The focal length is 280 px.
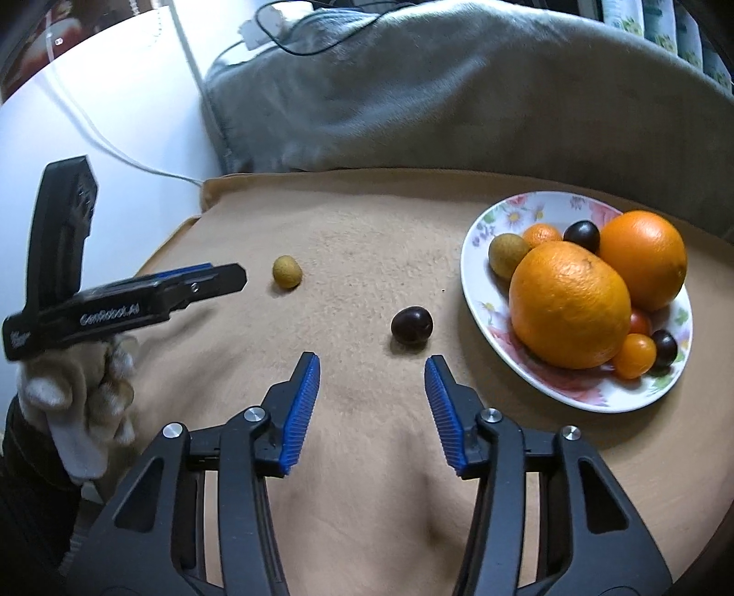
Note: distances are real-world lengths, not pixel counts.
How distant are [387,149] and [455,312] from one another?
18.0 centimetres

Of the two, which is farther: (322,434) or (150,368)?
(150,368)

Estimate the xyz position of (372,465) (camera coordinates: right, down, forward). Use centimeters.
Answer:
(0.2, 9.1, 12.7)

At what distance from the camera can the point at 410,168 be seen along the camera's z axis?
0.273 meters

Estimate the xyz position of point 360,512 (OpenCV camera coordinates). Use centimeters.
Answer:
(-0.4, 11.2, 10.9)

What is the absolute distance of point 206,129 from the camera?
1.145 feet

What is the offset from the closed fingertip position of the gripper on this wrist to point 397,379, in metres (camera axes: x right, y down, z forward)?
(0.015, 0.016, 0.028)

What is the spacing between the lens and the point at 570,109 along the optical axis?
0.153 meters

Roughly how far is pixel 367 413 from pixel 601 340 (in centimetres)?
12.5

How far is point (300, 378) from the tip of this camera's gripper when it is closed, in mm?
41

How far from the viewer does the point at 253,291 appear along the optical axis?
0.785 feet

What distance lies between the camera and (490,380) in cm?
14.2

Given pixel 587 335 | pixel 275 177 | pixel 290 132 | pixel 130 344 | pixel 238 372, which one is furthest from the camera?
pixel 275 177

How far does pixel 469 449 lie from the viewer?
0.067 m

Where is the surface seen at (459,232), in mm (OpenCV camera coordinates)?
(75, -48, 223)

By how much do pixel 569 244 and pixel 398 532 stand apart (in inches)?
6.50

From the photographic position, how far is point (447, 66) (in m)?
0.179

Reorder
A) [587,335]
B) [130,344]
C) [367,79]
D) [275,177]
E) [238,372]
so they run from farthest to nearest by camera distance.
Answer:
[275,177] > [367,79] > [238,372] > [130,344] > [587,335]

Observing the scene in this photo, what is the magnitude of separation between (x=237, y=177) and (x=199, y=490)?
0.408 m

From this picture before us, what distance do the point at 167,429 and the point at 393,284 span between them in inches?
6.71

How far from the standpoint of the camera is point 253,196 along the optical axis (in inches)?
14.27

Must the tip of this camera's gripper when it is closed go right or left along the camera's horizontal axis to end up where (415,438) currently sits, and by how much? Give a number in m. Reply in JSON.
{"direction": "right", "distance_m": 0.024}

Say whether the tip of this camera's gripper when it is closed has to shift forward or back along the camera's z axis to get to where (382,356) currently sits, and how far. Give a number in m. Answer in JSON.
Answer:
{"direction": "forward", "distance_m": 0.041}

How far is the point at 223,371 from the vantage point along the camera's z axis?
18.7cm

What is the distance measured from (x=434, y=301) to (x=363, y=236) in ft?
0.317

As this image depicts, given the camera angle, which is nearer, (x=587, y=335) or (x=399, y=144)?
(x=587, y=335)
